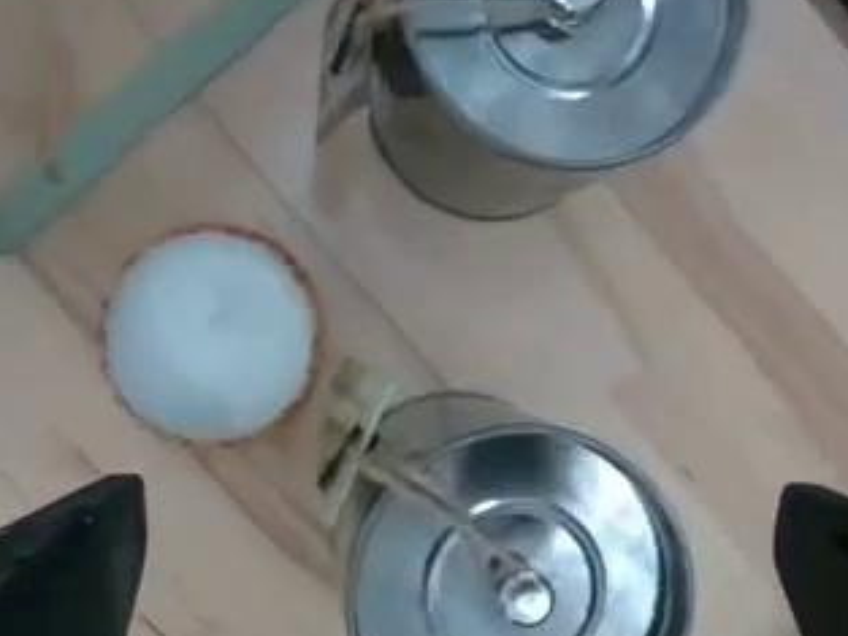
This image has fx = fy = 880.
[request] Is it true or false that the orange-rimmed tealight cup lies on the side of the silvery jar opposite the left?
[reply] False
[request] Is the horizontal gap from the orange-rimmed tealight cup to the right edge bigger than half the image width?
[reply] Yes
